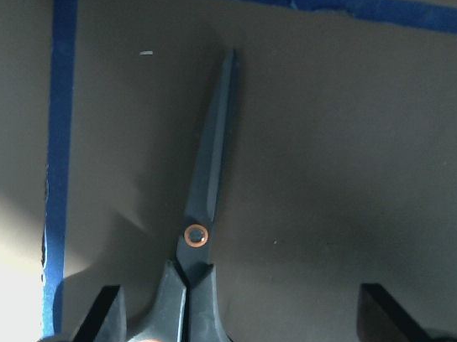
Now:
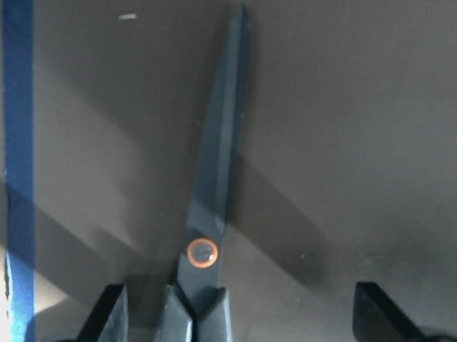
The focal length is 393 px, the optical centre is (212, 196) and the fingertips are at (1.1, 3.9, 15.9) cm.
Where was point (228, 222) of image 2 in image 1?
[217, 212]
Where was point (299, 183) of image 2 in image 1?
[274, 185]
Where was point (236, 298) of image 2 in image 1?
[222, 271]
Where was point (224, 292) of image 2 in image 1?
[212, 268]
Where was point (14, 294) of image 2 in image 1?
[48, 262]
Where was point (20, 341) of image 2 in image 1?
[50, 300]
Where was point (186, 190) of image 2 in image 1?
[186, 185]
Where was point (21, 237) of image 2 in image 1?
[56, 217]
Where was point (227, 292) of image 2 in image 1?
[214, 268]
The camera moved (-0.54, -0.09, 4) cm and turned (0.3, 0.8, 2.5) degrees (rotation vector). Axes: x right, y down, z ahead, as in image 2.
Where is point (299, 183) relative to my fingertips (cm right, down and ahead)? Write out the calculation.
Match in image 1: (274, 185)
Lens distortion: small
With the camera's turn undone = (274, 185) rotated by (-0.3, -0.8, -2.5) degrees = (268, 185)
Parallax in x = 268 − 299 = -31 px
Pixels from centre = 268 − 212 = 56 px
Depth = (focal length × move right − pixels from centre × move ahead) / parallax = (393 × (-0.54) − 56 × 4) / (-31) = (-212.22 − 224) / (-31) = -436.22 / (-31) = 14.1 cm
Right of the camera = (x − centre x) × depth / focal length = (299 − 212) × 14.1 / 393 = 3.1 cm
Down from the camera = (y − centre y) × depth / focal length = (183 − 196) × 14.1 / 393 = -0.5 cm
From the fingertips = (right, down, depth) − fingertips = (3.1, -0.5, 14.1) − (1.1, 3.9, 15.9) = (2.0, -4.4, -1.8) cm
Is that point where the fingertips would close? no
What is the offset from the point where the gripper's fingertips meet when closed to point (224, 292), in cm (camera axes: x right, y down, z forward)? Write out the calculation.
Match in image 1: (212, 268)
Lens distortion: small
With the camera's turn undone = (212, 268) rotated by (-0.3, -0.8, -2.5) degrees = (210, 270)
Parallax in y = 270 − 292 = -22 px
Pixels from centre = 270 − 196 = 74 px
Depth = (focal length × move down − pixels from centre × move ahead) / parallax = (393 × (-0.09) − 74 × 4) / (-22) = (-35.37 − 296) / (-22) = -331.37 / (-22) = 15.1 cm
Right of the camera = (x − centre x) × depth / focal length = (224 − 212) × 15.1 / 393 = 0.5 cm
Down from the camera = (y − centre y) × depth / focal length = (292 − 196) × 15.1 / 393 = 3.7 cm
From the fingertips = (right, down, depth) − fingertips = (0.5, 3.7, 15.1) − (1.1, 3.9, 15.9) = (-0.6, -0.2, -0.8) cm
Is that point where the fingertips would close? yes
